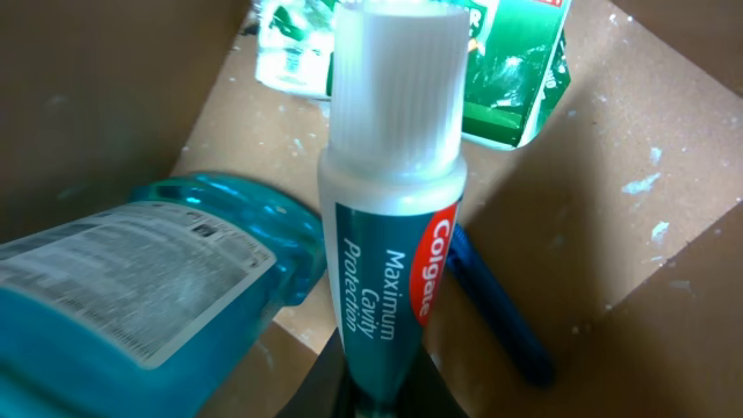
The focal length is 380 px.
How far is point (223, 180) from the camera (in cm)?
14.7
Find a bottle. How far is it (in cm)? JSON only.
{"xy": [392, 166], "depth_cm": 4.9}
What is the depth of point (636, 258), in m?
0.137
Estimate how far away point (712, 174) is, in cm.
12.5
